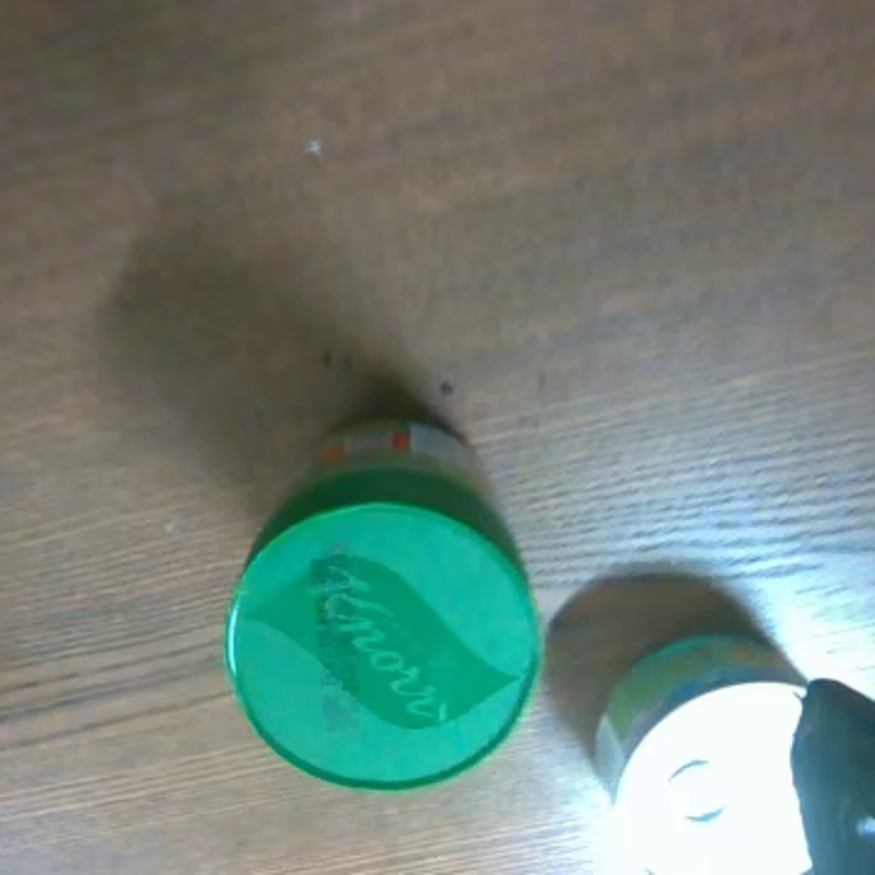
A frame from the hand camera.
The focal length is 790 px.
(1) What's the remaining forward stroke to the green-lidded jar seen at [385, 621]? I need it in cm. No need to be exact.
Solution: approx. 6 cm
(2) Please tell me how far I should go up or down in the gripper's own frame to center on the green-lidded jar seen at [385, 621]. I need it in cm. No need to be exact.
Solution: down by 3 cm
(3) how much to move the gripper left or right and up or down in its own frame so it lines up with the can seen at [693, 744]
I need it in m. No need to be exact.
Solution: right by 0.09 m and down by 0.10 m
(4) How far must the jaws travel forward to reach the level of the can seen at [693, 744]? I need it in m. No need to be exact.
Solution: approx. 0.10 m
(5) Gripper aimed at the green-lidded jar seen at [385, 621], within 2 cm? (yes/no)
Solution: no
